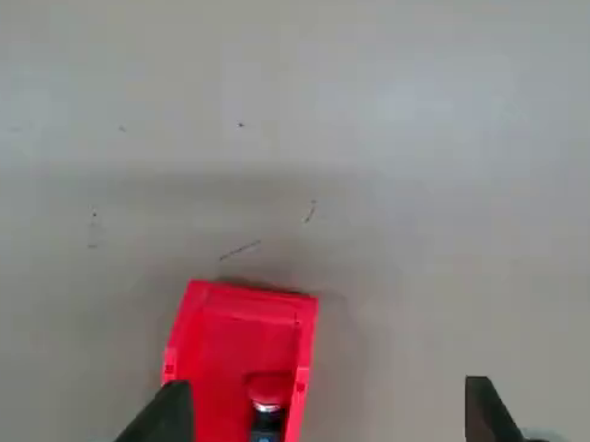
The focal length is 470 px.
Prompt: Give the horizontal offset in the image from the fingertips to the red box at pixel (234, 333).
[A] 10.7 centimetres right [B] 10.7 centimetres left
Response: [B] 10.7 centimetres left

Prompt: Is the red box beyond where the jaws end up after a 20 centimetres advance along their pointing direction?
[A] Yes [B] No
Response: [A] Yes

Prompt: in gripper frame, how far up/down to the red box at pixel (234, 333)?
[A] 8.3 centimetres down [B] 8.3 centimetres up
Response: [A] 8.3 centimetres down

